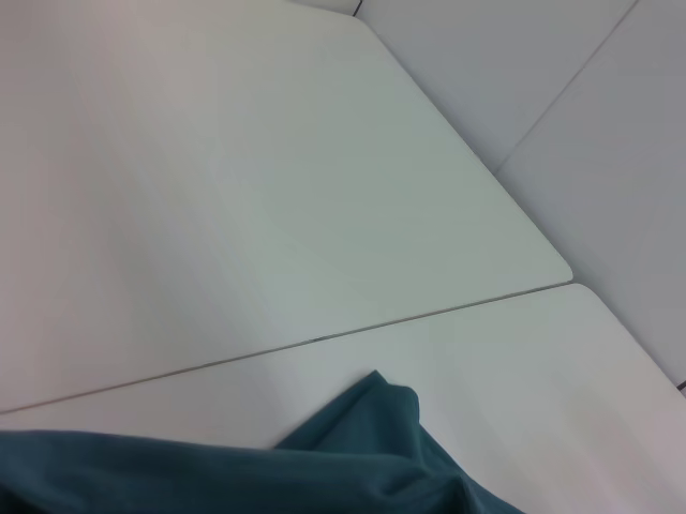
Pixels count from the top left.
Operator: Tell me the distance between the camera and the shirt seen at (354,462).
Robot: around 0.467 meters
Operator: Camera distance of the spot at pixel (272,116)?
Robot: around 0.779 meters
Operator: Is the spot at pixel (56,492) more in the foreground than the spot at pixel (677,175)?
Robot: yes
